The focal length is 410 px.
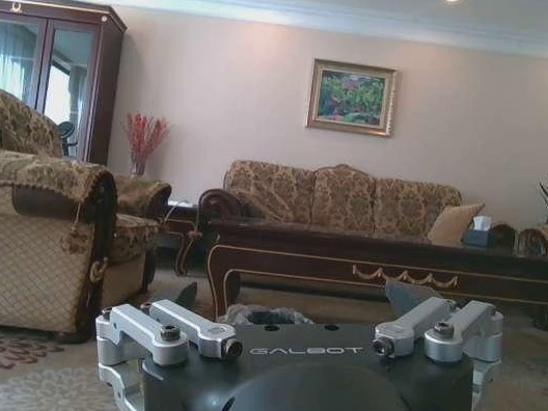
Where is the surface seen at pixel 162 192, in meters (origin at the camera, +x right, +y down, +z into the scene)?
(-0.636, -0.073, 2.327)

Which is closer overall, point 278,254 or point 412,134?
point 278,254

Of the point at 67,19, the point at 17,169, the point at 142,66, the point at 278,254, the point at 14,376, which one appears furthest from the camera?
the point at 142,66

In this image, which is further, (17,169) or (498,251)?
(498,251)

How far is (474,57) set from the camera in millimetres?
3828

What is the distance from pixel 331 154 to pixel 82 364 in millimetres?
2881

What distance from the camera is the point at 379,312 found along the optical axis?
2.558 meters

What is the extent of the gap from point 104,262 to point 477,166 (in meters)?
3.459

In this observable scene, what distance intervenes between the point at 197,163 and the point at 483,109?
272.4 cm

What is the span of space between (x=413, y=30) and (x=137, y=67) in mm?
2601

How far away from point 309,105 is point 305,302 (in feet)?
6.338

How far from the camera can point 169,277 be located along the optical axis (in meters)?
2.873

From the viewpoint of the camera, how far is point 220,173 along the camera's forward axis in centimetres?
374.4

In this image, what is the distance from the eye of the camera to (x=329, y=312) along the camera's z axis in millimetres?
2417

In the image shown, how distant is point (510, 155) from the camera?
3.831m

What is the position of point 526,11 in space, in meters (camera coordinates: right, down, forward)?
(2.179, -1.670, 3.467)

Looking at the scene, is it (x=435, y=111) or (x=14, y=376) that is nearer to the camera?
(x=14, y=376)

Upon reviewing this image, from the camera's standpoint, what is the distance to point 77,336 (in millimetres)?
1495

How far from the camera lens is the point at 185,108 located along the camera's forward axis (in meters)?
3.735

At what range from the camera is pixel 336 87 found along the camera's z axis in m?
3.776

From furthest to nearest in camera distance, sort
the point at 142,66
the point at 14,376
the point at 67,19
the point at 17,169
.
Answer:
the point at 142,66 > the point at 67,19 > the point at 17,169 > the point at 14,376

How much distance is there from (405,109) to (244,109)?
1.502 m

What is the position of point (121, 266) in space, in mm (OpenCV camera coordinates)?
(-693, 277, 1861)
